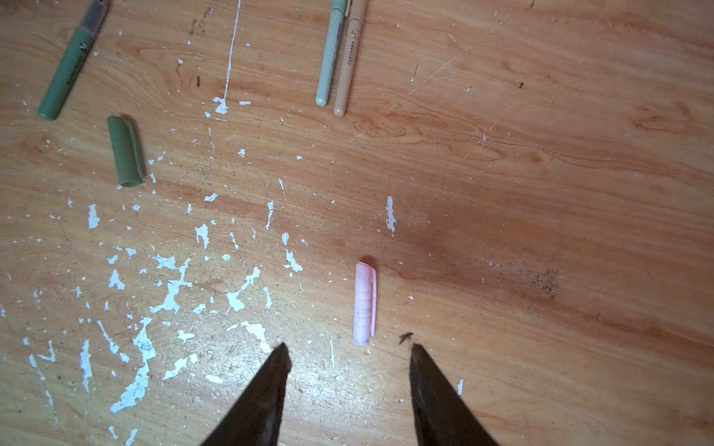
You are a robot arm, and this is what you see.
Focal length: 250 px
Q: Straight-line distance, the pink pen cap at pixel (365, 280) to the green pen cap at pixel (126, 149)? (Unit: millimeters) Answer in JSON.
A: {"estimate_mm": 225}
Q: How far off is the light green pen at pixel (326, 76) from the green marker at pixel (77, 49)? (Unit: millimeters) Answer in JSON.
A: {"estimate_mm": 224}
